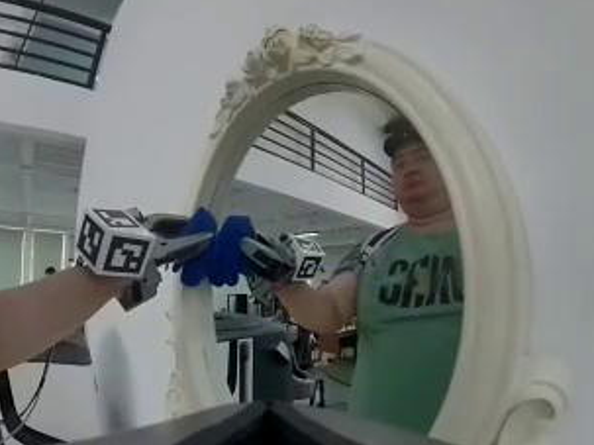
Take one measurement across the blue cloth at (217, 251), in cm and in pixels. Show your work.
Actual span ≈ 11.1 cm
Edge pixels: (217, 222), (217, 285)
Span in the image = 285 - 222 = 63 px
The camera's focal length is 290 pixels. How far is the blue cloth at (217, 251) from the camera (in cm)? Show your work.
Distance = focal length · actual span / span in the image = 290 · 11.1 / 63 = 51.1 cm
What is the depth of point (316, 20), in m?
0.351
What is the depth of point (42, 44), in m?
2.091
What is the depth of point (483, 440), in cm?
17.7
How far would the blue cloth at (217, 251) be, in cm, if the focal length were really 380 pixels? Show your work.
Distance = focal length · actual span / span in the image = 380 · 11.1 / 63 = 67.0 cm
